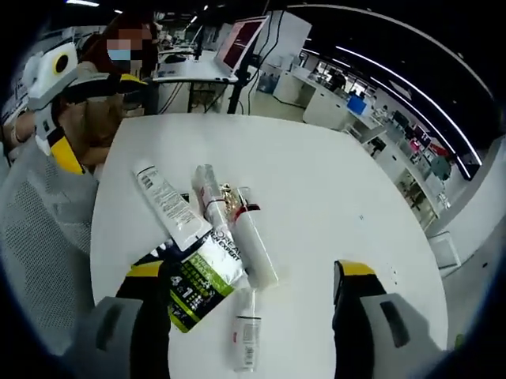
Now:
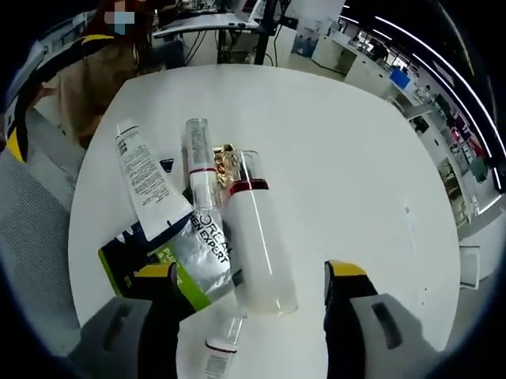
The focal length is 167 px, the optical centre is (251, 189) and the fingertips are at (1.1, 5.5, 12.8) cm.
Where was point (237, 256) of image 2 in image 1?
[245, 256]
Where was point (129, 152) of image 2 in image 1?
[155, 187]
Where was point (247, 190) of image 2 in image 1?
[245, 212]
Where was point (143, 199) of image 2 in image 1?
[175, 222]
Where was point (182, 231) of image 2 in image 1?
[206, 243]
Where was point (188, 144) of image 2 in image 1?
[202, 183]
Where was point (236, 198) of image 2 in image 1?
[241, 217]
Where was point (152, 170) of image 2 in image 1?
[179, 200]
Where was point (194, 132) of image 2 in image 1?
[205, 174]
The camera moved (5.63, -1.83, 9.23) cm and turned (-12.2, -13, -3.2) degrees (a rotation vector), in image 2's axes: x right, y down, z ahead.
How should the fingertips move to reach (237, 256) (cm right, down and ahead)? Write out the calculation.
Match in image 1: (245, 256)
Lens distortion: small
With the camera's turn undone = (245, 256) rotated by (12.2, 13, 3.2) degrees = (280, 219)
Disparity in x = 280 - 237 = 43 px
Pixels from centre = 280 - 251 = 29 px
Depth = (focal length · move right - pixels from centre · move ahead) / disparity = (167 · 5.63 - 29 · 9.23) / 43 = (940.21 - 267.67) / 43 = 672.54 / 43 = 15.6 cm
Right of the camera ≈ -1.4 cm
Down from the camera ≈ 6.7 cm
Offset = (right, down, depth) - fingertips = (-1.4, 6.7, 15.6) - (1.1, 5.5, 12.8) = (-2.5, 1.2, 2.8) cm
If I closed now, would that point be between the fingertips? no
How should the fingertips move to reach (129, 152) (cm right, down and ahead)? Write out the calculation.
Match in image 1: (155, 187)
Lens distortion: too large to triangulate
Depth ≈ 16.2 cm
Right of the camera ≈ -15.1 cm
Down from the camera ≈ -4.5 cm
Offset = (right, down, depth) - fingertips = (-15.1, -4.5, 16.2) - (1.1, 5.5, 12.8) = (-16.2, -10.0, 3.4) cm
If I closed now, would that point be between the fingertips? no
